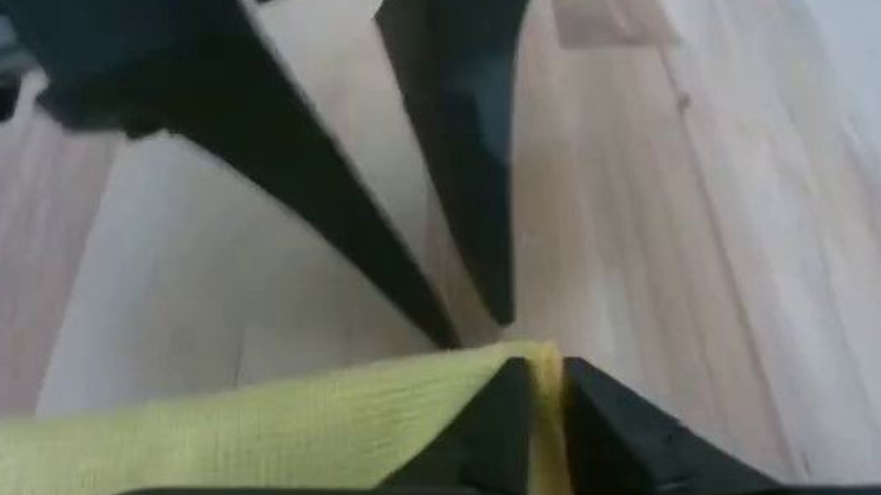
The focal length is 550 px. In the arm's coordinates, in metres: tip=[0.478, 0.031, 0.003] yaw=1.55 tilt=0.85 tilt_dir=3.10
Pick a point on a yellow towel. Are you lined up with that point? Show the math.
Yellow towel: at (320, 432)
Where the gripper would land if it went straight down: (536, 395)
Error right in the picture: about -0.044 m
Error up in the picture: about -0.011 m
Picture right, in the arm's axes = (cos(yaw), sin(yaw)) = (cos(1.55), sin(1.55)) = (0.021, 1.000)
Picture up, in the arm's axes = (-sin(yaw), cos(yaw)) = (-1.000, 0.021)
Move = error right * picture right + error up * picture up = -0.044 * (0.021, 1.000) + (-0.011) * (-1.000, 0.021) = (0.010, -0.044) m
Goal = tip + move = (0.478, 0.031) + (0.010, -0.044) = (0.488, -0.013) m
Distance to move = sqrt(0.010^2 + (-0.044)^2) = 0.045 m
Lined up (within 0.02 m)? 0.045 >= 0.02, so no
